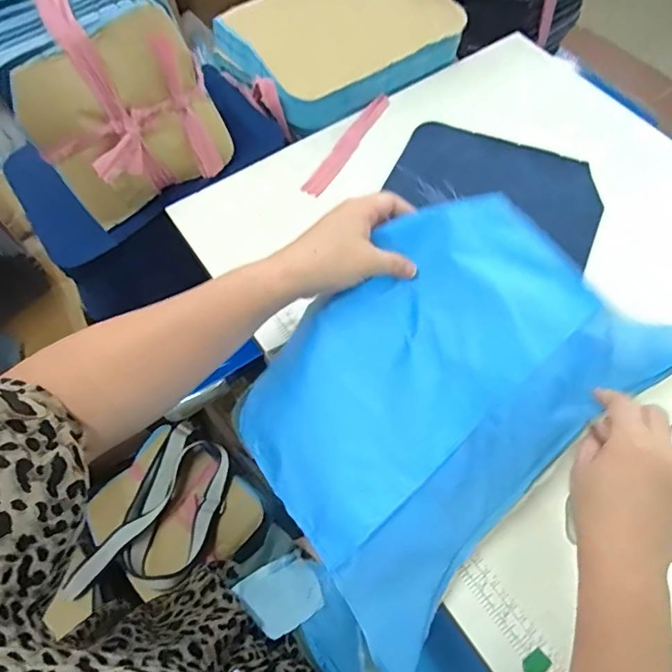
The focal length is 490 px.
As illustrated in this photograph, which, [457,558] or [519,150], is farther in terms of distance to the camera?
[519,150]

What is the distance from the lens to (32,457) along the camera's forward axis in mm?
314

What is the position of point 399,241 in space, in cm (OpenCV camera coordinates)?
(5.5, -7.9, 42.7)

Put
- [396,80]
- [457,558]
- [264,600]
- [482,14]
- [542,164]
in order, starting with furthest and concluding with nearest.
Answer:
1. [482,14]
2. [396,80]
3. [542,164]
4. [264,600]
5. [457,558]

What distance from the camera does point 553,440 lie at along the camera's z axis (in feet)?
1.241

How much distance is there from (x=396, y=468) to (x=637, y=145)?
56.0 cm

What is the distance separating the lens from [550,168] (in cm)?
57.1

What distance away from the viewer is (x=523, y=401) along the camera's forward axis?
380 mm

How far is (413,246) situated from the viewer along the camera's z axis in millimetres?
429

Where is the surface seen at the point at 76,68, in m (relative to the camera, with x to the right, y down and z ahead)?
(-0.236, -0.243, 0.498)

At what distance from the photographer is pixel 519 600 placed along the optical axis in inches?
13.81

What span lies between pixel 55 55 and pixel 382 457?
0.462 metres

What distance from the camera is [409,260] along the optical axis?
42.6cm

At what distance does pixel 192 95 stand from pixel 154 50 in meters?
0.052

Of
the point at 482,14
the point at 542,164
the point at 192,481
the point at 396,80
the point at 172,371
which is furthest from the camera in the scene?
the point at 192,481

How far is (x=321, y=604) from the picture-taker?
49.5 cm

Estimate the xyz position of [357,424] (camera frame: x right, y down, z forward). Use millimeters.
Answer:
(18, 71, 386)

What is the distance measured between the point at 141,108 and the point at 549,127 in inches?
20.04

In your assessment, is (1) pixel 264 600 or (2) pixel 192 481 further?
(2) pixel 192 481

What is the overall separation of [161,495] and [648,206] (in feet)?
2.882

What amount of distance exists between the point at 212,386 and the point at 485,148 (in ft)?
1.498

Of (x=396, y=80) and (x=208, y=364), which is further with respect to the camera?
(x=396, y=80)

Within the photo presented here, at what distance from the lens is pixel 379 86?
25.10 inches
